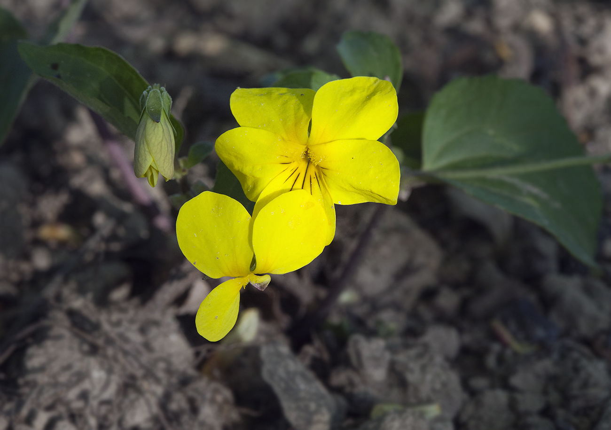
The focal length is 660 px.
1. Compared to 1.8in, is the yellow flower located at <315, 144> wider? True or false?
False.
